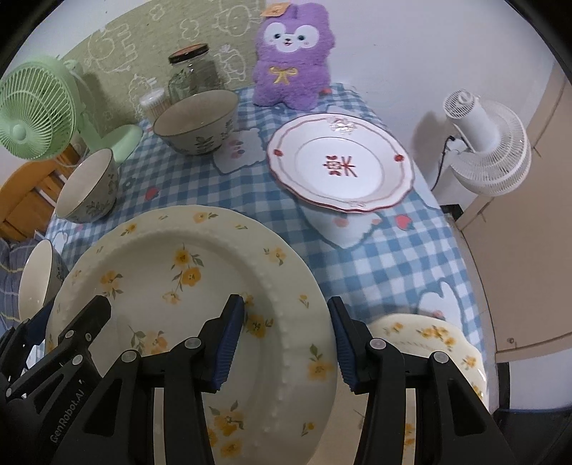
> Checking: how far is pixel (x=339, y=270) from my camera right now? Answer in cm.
20.6cm
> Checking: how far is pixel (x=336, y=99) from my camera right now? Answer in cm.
35.3cm
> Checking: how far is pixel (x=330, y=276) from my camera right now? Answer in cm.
20.4cm
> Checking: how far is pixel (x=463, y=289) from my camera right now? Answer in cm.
18.6cm
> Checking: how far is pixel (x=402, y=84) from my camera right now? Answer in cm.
39.0cm
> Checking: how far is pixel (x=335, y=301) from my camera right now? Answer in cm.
10.9cm
